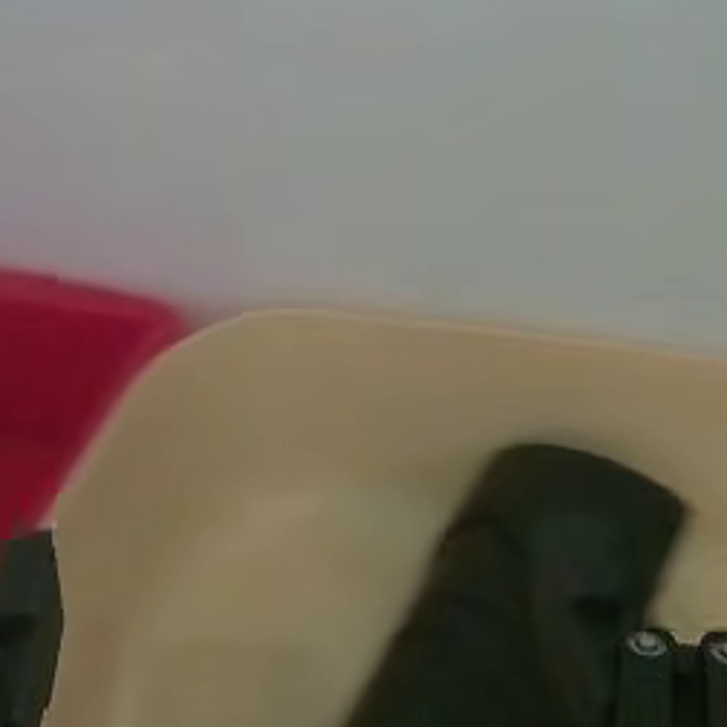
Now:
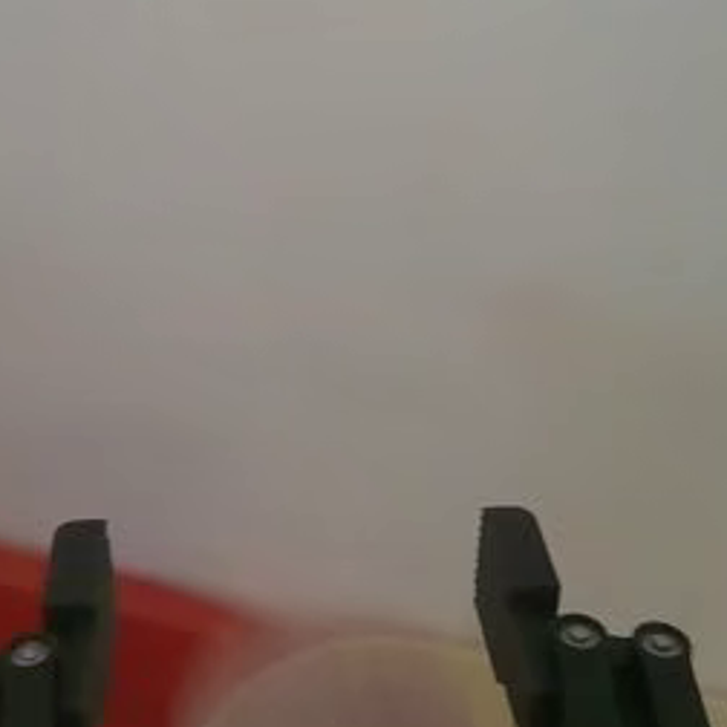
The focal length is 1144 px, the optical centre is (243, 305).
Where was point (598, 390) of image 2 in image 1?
[524, 34]
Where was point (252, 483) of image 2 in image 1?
[171, 163]
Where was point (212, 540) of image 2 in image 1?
[122, 234]
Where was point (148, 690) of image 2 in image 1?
[48, 392]
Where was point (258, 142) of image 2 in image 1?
out of view
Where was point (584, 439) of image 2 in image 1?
[505, 89]
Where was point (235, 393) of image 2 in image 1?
[164, 61]
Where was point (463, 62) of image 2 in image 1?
out of view
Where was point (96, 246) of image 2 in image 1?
out of view
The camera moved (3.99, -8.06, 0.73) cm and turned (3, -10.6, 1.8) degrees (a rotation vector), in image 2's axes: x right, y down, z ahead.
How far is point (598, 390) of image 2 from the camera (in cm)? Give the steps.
Match in image 1: (524, 34)
Lens distortion: small
With the camera's turn undone = (524, 34) rotated by (-3, 10.6, -1.8) degrees = (749, 69)
Disparity in y = 69 - 390 = -321 px
Pixels from centre = 69 - 305 = -236 px
Depth = (focal length * move down - pixels from centre * move ahead) / disparity = (1144 * (-8.06) - (-236) * 0.73) / (-321) = (-9220.64 - (-172.28)) / (-321) = -9048.36 / (-321) = 28.2 cm
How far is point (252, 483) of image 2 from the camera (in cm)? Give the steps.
Match in image 1: (171, 163)
Lens distortion: small
With the camera's turn undone = (171, 163) rotated by (-3, 10.6, -1.8) degrees = (380, 222)
Disparity in y = 222 - 483 = -261 px
Pixels from centre = 222 - 305 = -83 px
Depth = (focal length * move down - pixels from centre * move ahead) / disparity = (1144 * (-8.06) - (-83) * 0.73) / (-261) = (-9220.64 - (-60.59)) / (-261) = -9160.05 / (-261) = 35.1 cm
